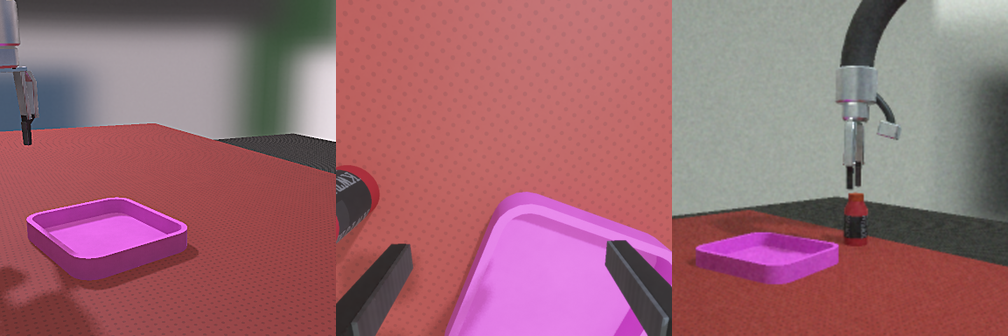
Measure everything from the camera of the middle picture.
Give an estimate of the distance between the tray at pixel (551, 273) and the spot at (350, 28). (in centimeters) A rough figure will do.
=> Straight line: 26 cm.
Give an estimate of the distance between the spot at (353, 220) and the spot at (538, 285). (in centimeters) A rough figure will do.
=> Straight line: 17 cm.
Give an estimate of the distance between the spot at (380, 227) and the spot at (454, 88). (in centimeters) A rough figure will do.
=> Straight line: 14 cm.
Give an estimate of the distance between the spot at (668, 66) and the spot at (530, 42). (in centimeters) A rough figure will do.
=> Straight line: 11 cm.
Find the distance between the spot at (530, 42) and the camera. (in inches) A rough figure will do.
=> Estimated at 8 in.
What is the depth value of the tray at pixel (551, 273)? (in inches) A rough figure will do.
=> I'd say 10 in.
